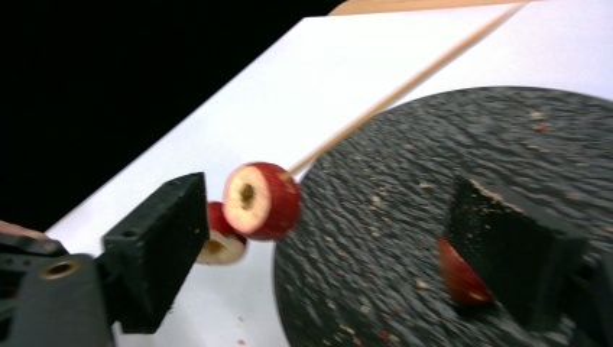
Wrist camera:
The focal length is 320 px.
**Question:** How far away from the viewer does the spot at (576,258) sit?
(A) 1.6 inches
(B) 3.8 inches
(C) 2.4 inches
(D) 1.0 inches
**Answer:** C

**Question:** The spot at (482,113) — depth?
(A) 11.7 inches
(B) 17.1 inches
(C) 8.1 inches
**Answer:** C

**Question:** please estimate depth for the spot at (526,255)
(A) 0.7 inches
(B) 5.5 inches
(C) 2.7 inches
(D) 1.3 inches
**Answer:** C

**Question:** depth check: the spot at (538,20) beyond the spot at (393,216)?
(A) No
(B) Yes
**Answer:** B

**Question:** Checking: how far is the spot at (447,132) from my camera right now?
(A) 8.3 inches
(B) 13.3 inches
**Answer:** A

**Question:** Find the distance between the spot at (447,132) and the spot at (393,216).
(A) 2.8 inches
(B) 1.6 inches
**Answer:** A

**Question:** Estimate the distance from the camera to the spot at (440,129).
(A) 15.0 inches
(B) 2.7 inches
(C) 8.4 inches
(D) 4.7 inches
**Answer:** C

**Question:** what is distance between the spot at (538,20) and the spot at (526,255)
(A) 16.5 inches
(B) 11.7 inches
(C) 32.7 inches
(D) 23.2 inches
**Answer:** B

